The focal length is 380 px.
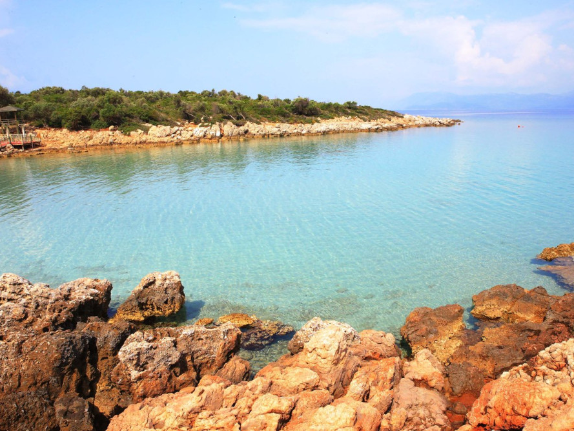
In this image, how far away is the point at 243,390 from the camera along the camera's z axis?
234 inches

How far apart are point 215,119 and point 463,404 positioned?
55.3 meters

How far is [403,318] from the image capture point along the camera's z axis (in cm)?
997

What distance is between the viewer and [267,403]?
5416 mm

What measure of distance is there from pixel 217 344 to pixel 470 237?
38.4 ft

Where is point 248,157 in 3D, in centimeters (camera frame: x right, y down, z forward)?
(-388, -578, 3797)

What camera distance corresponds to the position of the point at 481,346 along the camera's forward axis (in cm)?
778

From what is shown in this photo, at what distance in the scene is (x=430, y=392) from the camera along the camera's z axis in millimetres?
6278

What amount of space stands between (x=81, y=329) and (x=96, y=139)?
4510 centimetres

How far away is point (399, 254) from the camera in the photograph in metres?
13.9

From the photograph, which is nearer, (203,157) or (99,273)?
(99,273)

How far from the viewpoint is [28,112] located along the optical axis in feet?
155

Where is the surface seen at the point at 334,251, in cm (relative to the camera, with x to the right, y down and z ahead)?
(182, 137, 1434)

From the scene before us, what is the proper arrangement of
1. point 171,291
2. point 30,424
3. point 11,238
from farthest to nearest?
point 11,238 → point 171,291 → point 30,424

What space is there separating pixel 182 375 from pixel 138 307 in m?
3.78

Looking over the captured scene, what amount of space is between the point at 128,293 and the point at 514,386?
34.5 feet

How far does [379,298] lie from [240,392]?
20.3 ft

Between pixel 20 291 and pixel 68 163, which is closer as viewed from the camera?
pixel 20 291

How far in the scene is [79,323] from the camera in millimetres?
8217

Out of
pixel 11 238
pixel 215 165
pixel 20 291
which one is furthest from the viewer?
pixel 215 165

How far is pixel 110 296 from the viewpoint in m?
10.3

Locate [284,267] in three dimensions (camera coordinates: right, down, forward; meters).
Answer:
(-0.09, 1.80, 13.21)

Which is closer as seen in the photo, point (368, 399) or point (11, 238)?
point (368, 399)
